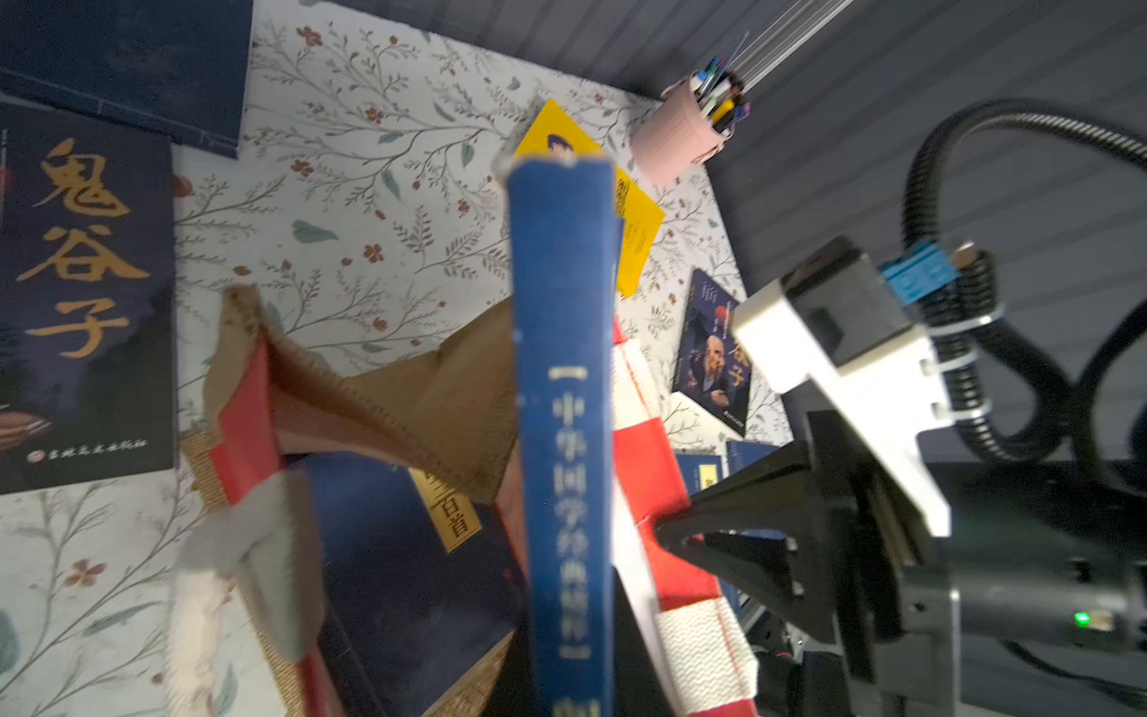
Of the right or left border of the picture, which does the navy book located at [109, 302] sit nearer to?

left

After turning the printed photo 180 degrees, which side of the yellow book located at [555, 132] is the navy book located at [109, 302] on, right or left?

right

If a loop walks image rows from top to bottom, which of the navy book located at [109, 302] or the yellow book located at [555, 132] does it hit first?

the yellow book

